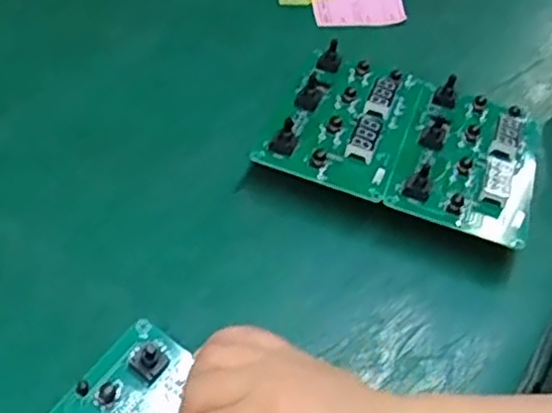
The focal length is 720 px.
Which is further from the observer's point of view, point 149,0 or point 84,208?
point 149,0

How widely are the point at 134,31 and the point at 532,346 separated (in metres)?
0.434

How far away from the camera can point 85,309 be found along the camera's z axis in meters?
0.470

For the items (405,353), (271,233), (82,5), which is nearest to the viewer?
(405,353)

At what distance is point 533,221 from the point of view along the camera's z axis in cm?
53.0

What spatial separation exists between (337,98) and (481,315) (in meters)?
0.205

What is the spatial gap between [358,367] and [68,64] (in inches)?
14.05

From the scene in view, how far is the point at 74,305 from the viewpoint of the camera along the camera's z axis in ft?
1.544

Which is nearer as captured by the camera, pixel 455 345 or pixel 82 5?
pixel 455 345

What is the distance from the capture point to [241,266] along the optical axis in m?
0.506

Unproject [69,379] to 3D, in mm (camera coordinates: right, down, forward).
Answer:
(-127, 106, 443)

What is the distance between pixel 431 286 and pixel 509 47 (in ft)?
1.011

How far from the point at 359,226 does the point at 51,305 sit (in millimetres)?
216

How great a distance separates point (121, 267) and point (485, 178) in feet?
0.878

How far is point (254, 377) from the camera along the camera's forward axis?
32.5cm

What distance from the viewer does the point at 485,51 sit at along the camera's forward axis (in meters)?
0.692

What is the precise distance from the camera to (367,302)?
49.4 centimetres

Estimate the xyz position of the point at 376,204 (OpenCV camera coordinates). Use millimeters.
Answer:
(71, -1, 507)

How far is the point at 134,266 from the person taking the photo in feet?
1.629

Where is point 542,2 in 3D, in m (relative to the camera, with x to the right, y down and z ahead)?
(0.260, -0.199, 0.700)

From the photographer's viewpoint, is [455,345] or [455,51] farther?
[455,51]

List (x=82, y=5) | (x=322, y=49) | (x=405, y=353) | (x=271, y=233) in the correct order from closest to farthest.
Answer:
(x=405, y=353) < (x=271, y=233) < (x=322, y=49) < (x=82, y=5)

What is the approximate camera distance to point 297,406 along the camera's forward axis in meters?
0.307
